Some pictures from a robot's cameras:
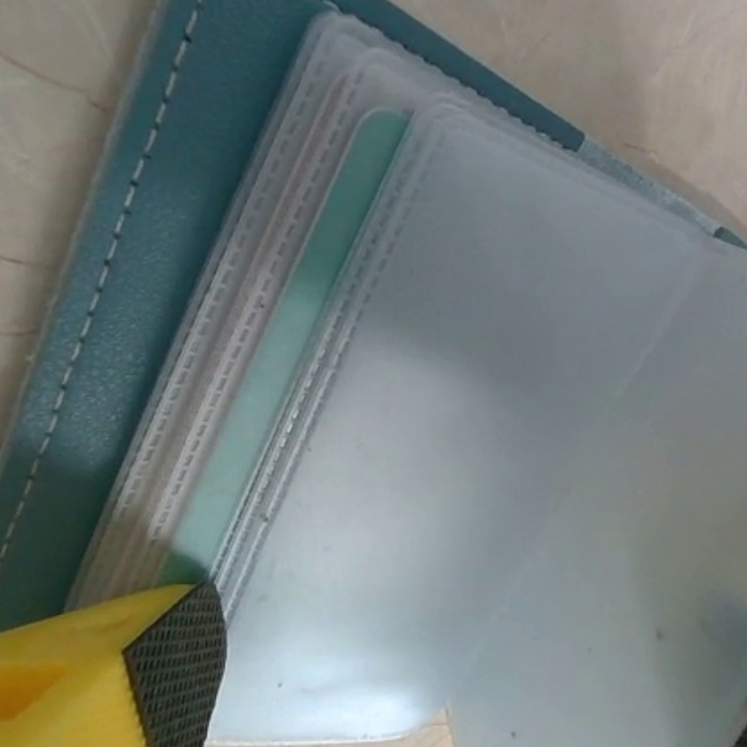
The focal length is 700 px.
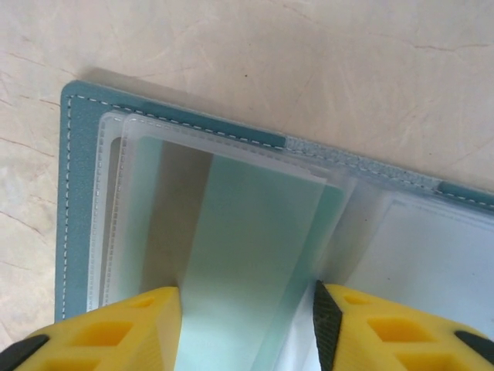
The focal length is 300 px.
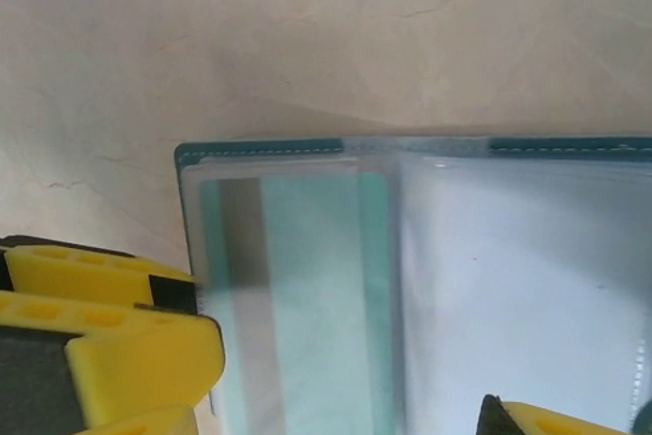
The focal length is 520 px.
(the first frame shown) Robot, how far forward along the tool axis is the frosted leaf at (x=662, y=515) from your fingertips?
8mm

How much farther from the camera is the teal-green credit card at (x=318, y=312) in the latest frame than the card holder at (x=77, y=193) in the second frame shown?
64mm

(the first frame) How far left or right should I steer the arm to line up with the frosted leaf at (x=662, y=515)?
right: 27mm

